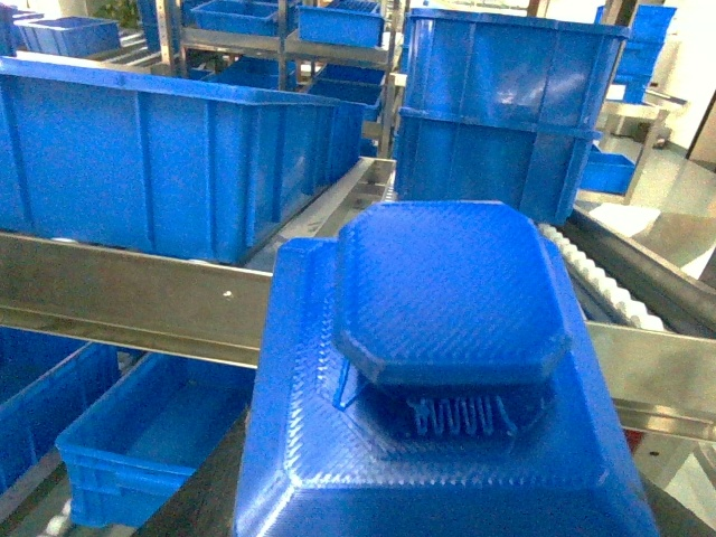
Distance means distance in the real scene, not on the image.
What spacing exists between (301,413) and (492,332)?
30 mm

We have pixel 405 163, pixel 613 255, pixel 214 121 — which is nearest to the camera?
pixel 214 121

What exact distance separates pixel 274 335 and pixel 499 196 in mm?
807

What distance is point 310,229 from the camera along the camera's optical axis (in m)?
0.53

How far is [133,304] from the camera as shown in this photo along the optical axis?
41.9 centimetres

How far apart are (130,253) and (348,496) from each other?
1.304 feet

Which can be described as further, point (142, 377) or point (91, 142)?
point (142, 377)

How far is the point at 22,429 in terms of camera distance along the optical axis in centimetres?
78.1

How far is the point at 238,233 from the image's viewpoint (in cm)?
44.9

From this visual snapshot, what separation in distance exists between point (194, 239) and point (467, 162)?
529 mm

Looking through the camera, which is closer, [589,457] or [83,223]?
[589,457]

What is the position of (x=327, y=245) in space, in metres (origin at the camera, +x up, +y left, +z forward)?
(0.006, 0.007, 0.080)

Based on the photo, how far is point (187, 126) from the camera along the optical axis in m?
0.41

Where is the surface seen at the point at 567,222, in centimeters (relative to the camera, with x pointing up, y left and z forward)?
(10.7, -36.9, 83.5)

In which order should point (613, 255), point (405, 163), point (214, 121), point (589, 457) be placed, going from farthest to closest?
point (405, 163) → point (613, 255) → point (214, 121) → point (589, 457)

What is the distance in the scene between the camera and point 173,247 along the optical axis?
45.3 cm

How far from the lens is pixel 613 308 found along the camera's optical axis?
52.8 centimetres

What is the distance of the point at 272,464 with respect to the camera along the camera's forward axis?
2.47 inches

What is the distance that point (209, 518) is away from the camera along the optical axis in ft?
0.21

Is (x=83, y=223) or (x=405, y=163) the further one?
(x=405, y=163)

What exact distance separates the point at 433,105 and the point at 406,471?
2.632 ft

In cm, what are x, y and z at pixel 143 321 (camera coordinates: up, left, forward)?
(-4.0, 21.2, 42.6)

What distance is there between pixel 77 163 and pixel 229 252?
6.50 inches
